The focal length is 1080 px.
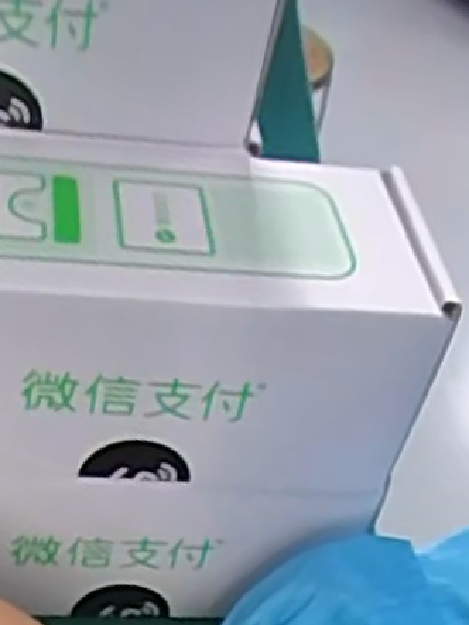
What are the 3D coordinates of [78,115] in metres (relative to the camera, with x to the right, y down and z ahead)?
(-0.052, -0.065, 0.369)

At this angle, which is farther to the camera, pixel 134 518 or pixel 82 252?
pixel 134 518

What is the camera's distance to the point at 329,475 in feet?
1.210

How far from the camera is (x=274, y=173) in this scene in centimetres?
38.2

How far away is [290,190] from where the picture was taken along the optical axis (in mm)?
375

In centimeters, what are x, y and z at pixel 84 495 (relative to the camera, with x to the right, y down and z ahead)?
(-5.0, 6.1, 35.8)

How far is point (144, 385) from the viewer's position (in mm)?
332

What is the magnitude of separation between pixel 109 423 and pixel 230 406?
0.039 m

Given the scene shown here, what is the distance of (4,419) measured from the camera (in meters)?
0.331

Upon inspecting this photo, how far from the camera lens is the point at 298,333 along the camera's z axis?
0.327 m

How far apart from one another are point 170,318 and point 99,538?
9.9 cm

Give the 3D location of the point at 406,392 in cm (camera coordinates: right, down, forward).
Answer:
(5.5, 2.6, 35.1)

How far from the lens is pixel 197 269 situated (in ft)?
1.077

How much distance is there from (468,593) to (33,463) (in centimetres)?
15.0

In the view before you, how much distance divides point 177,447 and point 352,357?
0.064 metres

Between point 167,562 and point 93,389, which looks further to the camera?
point 167,562

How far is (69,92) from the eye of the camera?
365 millimetres

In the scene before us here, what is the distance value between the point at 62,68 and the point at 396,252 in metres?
0.123

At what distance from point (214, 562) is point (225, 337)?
0.351 ft

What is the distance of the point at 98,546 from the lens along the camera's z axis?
1.233 ft
